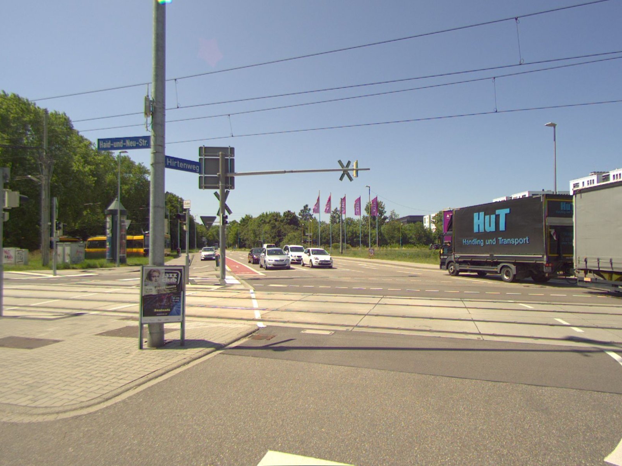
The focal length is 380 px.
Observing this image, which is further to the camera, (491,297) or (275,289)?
(275,289)

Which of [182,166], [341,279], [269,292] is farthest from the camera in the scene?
[341,279]

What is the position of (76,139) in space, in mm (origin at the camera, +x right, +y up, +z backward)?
(-31769, 12130, -52045)

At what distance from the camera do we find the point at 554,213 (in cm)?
1557

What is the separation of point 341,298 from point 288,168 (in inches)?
406

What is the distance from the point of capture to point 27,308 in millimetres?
9921

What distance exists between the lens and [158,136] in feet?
20.2

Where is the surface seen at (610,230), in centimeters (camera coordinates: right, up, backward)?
(972, 8, -1238)

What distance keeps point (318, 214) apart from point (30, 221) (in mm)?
46245

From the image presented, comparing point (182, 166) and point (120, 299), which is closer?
point (182, 166)

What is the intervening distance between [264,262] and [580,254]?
60.3 feet

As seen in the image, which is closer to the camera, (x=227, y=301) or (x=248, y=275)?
(x=227, y=301)

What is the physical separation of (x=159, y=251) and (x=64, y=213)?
5094 cm

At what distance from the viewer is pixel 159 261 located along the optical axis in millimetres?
6105

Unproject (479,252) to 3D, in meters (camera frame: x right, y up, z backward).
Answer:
(8.62, -0.96, -19.56)

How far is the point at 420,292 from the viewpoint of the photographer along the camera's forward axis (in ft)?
42.6

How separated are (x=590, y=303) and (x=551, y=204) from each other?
6.36 meters

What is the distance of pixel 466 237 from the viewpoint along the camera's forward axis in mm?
20555

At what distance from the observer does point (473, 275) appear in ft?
63.2

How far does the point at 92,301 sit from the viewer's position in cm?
1104

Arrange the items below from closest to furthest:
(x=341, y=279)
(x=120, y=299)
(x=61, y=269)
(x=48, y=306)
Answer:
(x=48, y=306)
(x=120, y=299)
(x=341, y=279)
(x=61, y=269)

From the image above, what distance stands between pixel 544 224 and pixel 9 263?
31.9 metres

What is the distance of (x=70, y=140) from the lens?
49.4 m
